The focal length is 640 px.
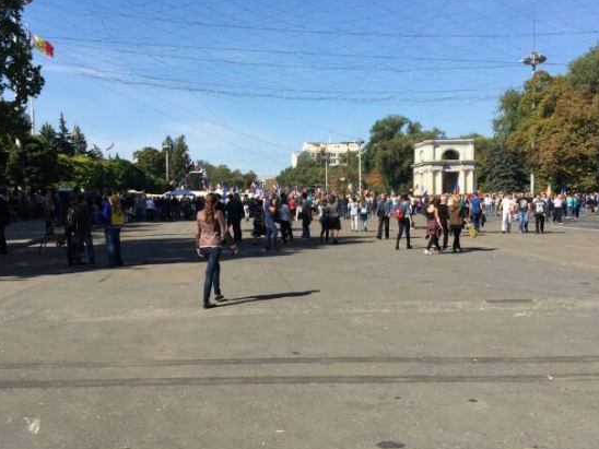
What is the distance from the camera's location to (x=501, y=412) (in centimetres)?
491

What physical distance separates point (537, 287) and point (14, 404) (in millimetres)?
8987

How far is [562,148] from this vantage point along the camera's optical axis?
205 ft

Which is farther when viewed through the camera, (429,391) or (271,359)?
(271,359)

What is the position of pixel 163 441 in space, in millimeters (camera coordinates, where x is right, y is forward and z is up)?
(-941, 4336, -1503)

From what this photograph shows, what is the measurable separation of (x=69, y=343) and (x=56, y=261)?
986cm

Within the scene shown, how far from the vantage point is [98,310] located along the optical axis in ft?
30.6

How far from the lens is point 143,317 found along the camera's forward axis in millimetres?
8829

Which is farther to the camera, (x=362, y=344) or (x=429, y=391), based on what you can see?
(x=362, y=344)

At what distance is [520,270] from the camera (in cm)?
1395

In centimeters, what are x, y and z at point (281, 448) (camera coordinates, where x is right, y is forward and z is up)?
(-12, 421, -150)

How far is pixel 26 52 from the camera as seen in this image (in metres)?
27.1

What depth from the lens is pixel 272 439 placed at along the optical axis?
436 centimetres

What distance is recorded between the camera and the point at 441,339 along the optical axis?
735 cm

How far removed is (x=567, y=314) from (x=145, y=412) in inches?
246

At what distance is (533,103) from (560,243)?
6357 centimetres

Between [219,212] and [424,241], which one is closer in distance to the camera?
[219,212]

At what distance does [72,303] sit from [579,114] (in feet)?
201

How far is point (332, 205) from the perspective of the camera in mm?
22390

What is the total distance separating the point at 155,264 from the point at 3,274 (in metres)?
3.37

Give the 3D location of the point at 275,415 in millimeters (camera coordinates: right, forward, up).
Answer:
(-181, 4835, -1466)

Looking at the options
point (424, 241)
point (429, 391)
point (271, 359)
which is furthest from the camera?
point (424, 241)

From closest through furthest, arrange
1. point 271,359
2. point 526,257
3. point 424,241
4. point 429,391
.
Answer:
point 429,391 < point 271,359 < point 526,257 < point 424,241
